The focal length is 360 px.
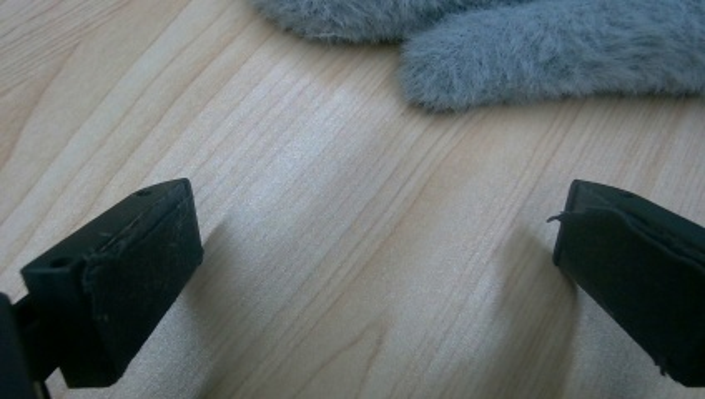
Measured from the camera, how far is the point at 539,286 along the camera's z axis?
0.303ft

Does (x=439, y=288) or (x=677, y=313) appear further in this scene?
(x=439, y=288)

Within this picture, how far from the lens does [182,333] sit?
87mm

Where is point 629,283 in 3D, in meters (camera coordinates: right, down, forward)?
(0.050, 0.015, 0.065)

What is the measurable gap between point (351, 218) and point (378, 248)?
11 millimetres

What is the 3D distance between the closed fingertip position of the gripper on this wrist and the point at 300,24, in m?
0.068

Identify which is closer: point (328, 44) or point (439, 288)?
point (439, 288)

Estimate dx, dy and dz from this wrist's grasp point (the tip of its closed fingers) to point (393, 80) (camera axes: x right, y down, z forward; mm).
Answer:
(3, -41, 6)

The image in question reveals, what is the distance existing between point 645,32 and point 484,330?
95mm

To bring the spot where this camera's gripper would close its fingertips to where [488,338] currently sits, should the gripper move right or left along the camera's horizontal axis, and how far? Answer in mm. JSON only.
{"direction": "right", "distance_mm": 23}

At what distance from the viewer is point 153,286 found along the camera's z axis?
67 mm

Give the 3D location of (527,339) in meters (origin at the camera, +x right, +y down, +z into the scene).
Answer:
(0.043, 0.034, 0.087)

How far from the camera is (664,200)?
10.2cm

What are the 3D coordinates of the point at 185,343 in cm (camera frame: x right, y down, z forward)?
(-4.0, 3.5, 8.7)

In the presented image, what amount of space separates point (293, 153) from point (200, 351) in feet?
0.188

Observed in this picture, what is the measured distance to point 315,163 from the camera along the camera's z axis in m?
0.105

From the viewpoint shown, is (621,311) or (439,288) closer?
(621,311)

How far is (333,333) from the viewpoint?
0.088m

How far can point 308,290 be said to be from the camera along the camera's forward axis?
0.301ft

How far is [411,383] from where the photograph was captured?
0.084 m

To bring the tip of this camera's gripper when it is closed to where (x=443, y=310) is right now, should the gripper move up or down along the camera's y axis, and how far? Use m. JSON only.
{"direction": "down", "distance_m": 0.026}

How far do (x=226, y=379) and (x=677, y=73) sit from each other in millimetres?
151

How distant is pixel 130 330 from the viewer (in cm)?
6.1

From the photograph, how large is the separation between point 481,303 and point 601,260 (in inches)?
1.16

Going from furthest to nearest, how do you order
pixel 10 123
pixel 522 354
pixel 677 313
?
pixel 10 123, pixel 522 354, pixel 677 313

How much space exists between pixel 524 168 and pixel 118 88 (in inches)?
5.07

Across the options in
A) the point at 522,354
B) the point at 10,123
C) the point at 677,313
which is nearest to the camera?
the point at 677,313
